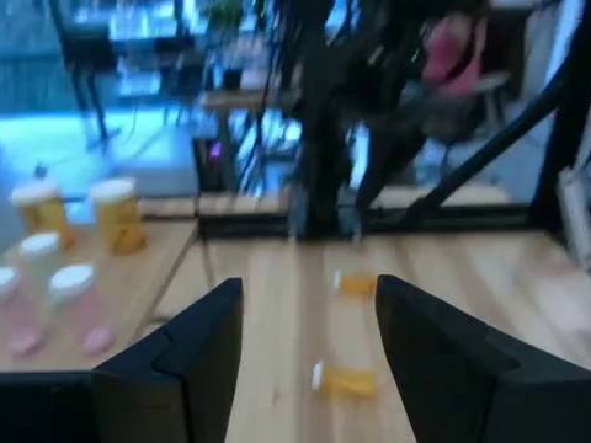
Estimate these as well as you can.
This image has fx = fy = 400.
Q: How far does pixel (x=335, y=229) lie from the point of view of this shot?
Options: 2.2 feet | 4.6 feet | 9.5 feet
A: 2.2 feet
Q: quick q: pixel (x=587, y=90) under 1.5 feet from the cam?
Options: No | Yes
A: No
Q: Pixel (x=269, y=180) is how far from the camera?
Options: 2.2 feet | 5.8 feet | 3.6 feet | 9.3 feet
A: 9.3 feet
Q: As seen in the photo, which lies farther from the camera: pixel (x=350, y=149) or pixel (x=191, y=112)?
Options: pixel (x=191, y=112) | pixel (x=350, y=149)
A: pixel (x=191, y=112)
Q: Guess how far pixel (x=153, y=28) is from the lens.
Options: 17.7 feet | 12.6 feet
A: 12.6 feet
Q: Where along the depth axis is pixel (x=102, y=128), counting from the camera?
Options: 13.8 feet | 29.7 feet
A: 13.8 feet
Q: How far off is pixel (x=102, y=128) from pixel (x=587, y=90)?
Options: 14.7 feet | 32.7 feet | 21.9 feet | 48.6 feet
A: 14.7 feet
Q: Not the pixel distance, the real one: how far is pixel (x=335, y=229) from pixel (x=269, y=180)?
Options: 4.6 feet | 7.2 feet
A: 7.2 feet
